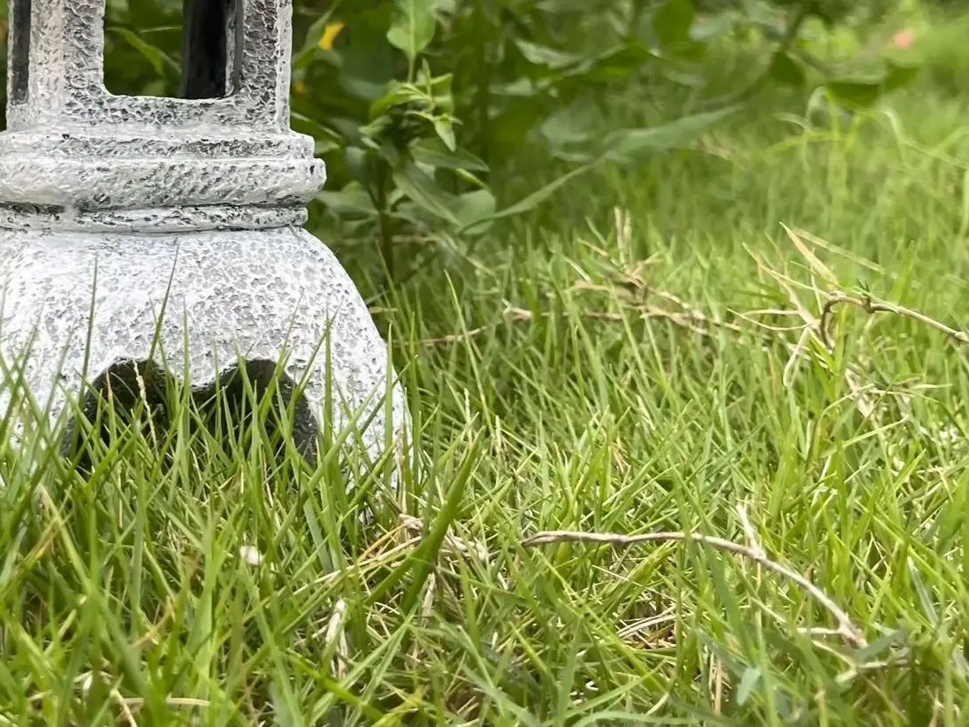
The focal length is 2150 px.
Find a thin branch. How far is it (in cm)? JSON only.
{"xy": [715, 544], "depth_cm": 51.8}
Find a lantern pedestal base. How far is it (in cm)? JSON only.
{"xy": [153, 324], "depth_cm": 58.9}
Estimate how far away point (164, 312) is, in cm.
58.5
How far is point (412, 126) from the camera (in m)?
0.723
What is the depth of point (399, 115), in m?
0.724
